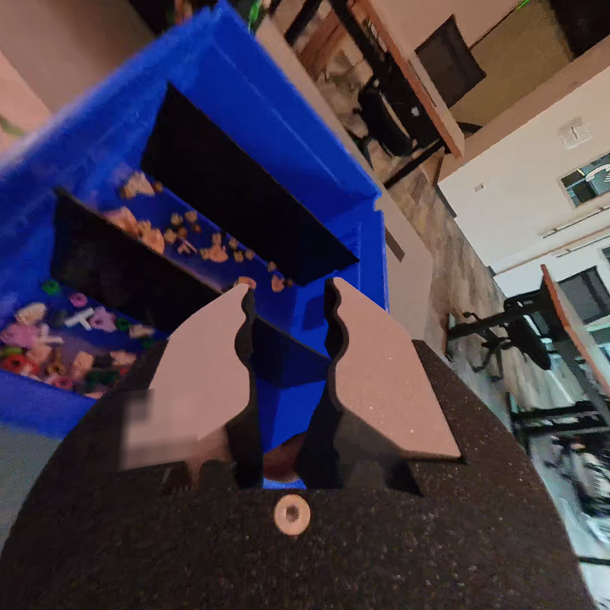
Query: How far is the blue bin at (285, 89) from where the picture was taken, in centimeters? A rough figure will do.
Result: about 26 centimeters
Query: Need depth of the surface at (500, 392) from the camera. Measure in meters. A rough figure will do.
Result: about 2.86 meters
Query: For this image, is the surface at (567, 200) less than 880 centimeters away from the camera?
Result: yes
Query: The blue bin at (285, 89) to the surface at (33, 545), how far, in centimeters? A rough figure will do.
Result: about 32 centimeters
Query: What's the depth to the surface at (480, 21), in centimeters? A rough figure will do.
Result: about 467 centimeters
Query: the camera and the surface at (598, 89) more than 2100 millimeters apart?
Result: yes
